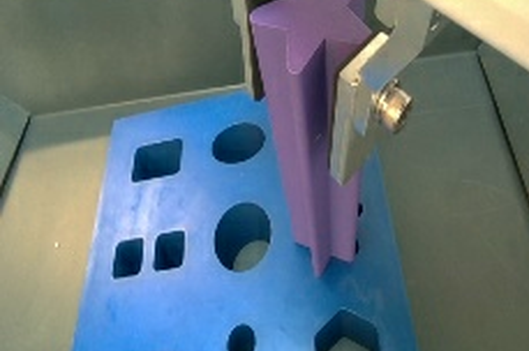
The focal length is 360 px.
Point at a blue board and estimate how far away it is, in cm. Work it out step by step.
Pixel: (199, 289)
Edges: (86, 287), (403, 287)
Size in pixels = 403 - 86 = 317 px
Real size ≈ 22.6 cm
Depth = focal length · real size / size in pixels = 360 · 22.6 / 317 = 25.7 cm
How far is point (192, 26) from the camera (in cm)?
36.3
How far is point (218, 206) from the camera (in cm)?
27.9
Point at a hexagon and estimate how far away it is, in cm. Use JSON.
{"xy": [347, 347], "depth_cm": 26.8}
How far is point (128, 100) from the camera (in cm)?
41.1
